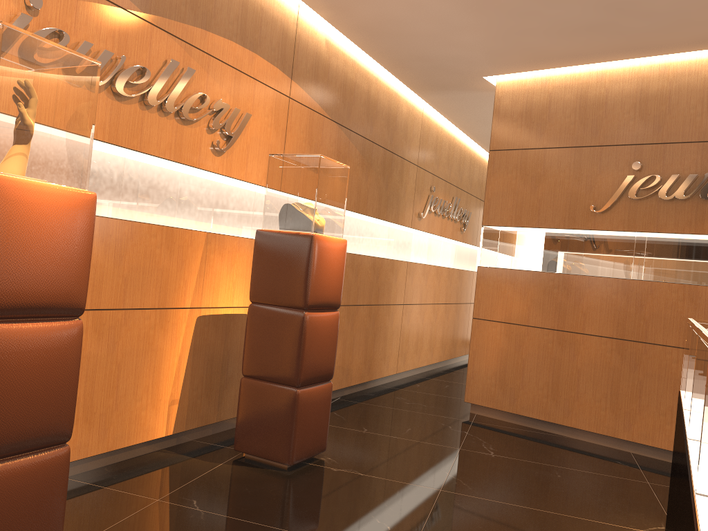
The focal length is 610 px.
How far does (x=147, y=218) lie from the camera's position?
3.66 m

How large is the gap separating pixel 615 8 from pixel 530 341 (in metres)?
2.87

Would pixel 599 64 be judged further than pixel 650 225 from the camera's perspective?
Yes

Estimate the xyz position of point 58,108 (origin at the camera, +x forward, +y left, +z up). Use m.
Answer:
(2.22, 1.07, 0.57)

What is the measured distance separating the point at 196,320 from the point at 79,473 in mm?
1155

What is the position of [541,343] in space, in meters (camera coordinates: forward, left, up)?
(5.62, -1.72, -0.72)

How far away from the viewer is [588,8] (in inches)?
172

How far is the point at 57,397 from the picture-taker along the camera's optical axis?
2275 millimetres

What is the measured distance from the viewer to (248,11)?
14.2 ft

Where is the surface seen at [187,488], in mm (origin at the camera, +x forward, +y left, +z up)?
(3394, 920, -1234)

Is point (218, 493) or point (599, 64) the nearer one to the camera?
point (218, 493)

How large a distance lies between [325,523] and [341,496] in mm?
396

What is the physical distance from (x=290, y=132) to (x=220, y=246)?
3.96 feet

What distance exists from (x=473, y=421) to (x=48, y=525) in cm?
411

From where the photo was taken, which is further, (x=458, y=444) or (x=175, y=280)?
(x=458, y=444)

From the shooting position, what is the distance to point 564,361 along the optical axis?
548 centimetres

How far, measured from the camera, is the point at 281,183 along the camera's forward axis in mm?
3996

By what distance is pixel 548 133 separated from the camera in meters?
5.71

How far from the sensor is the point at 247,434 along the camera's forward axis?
3970mm

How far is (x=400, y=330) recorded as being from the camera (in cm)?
731

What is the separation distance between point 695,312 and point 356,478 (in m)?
3.05

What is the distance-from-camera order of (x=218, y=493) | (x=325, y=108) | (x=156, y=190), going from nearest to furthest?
(x=218, y=493) → (x=156, y=190) → (x=325, y=108)

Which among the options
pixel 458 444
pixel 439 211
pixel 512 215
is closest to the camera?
pixel 458 444
